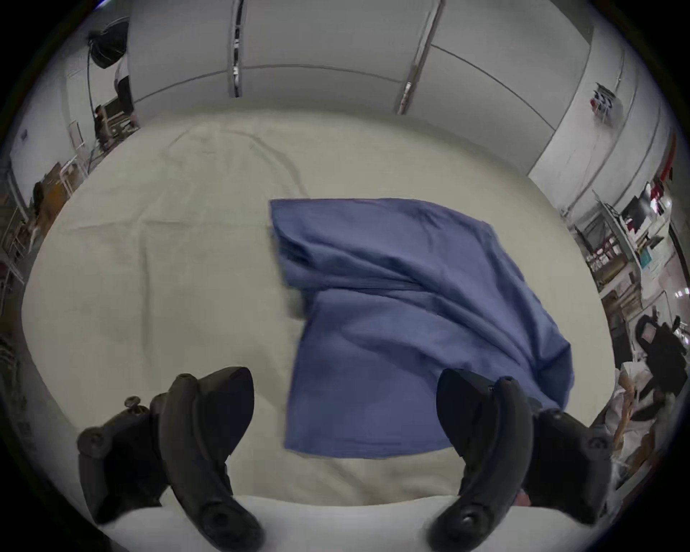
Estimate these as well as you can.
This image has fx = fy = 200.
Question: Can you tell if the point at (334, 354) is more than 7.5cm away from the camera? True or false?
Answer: true

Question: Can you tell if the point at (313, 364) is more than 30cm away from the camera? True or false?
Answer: false

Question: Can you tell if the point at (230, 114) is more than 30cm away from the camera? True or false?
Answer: true

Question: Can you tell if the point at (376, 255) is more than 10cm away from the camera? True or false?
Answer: true

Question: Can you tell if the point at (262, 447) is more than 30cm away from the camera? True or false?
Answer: false

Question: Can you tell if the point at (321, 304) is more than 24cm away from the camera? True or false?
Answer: false

